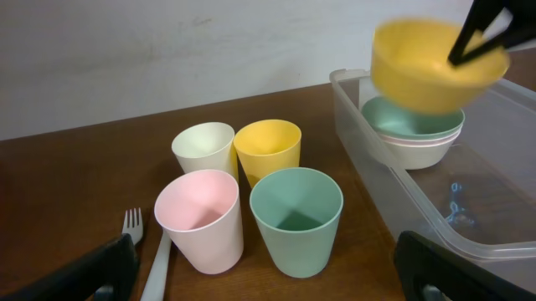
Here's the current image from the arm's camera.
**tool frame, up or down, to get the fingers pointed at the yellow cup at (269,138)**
down

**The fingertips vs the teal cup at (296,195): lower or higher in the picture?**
lower

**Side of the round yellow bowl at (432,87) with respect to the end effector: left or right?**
right

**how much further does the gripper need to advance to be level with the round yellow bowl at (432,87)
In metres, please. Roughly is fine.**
~0.17 m

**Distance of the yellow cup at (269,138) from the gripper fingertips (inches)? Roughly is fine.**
~10 in

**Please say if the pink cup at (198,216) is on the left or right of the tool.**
left

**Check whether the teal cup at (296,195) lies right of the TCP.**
yes

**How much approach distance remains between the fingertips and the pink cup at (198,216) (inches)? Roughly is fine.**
~6 in

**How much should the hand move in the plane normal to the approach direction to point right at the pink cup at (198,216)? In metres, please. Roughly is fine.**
left: 0.07 m, down: 0.12 m

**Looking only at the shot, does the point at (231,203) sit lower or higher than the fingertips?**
higher

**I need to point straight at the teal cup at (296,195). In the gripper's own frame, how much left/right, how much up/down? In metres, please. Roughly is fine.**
right: 0.03 m, down: 0.08 m

